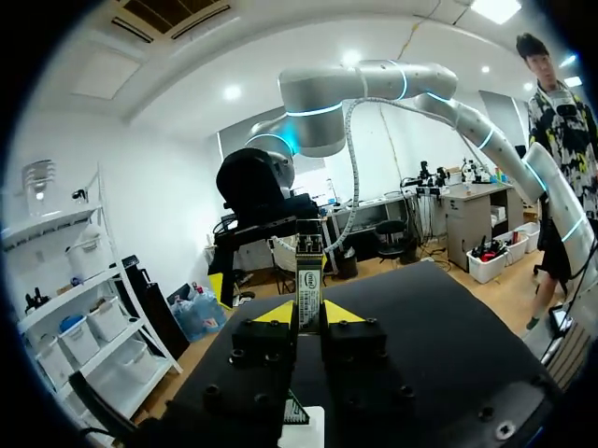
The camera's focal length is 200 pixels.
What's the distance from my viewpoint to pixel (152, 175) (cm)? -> 177.7 centimeters
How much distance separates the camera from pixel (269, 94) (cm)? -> 215.9 centimeters
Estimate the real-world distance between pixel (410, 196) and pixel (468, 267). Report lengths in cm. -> 118.4 centimeters
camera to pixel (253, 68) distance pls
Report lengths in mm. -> 1467 millimeters
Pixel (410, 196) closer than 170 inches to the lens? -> yes
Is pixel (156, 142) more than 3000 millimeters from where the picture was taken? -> no
